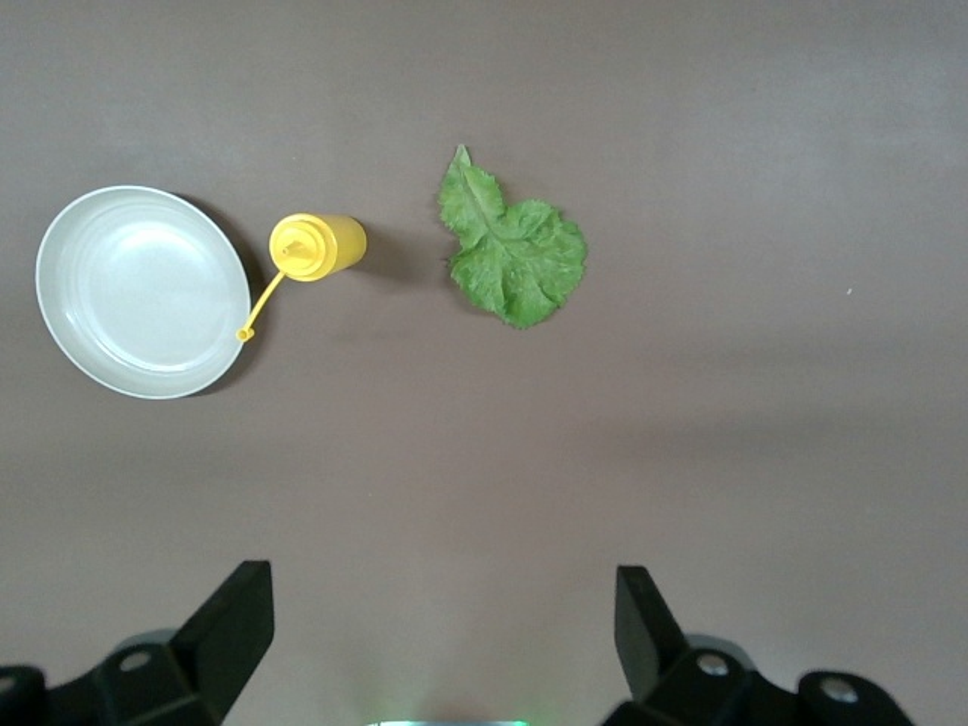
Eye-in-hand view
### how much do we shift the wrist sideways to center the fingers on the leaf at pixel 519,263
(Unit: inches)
1.7 to the right

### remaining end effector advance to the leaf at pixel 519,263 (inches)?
15.5

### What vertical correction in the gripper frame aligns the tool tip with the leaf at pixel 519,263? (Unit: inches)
4.3 up

